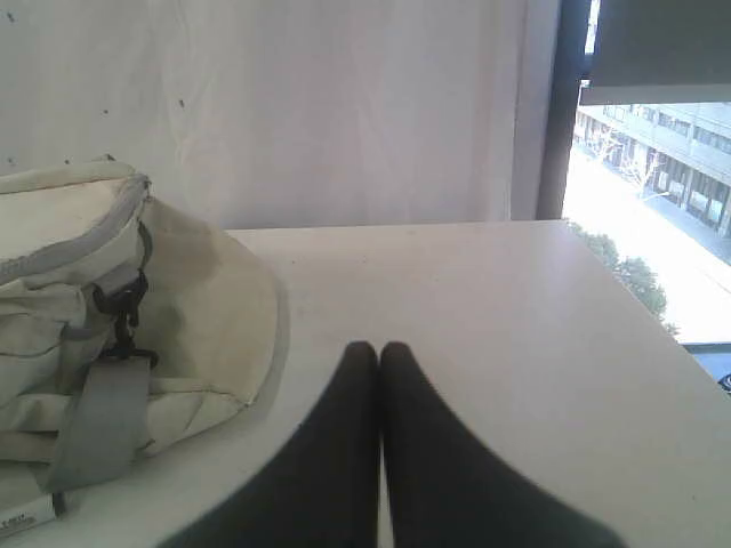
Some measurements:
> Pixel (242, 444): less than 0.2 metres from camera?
no
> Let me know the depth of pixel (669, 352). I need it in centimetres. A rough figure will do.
The depth is 48 centimetres.
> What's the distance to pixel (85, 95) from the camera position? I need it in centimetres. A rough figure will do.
I'd estimate 72 centimetres.
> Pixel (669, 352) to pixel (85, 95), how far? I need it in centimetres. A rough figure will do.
About 72 centimetres, straight-line.
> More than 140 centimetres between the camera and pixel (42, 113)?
no
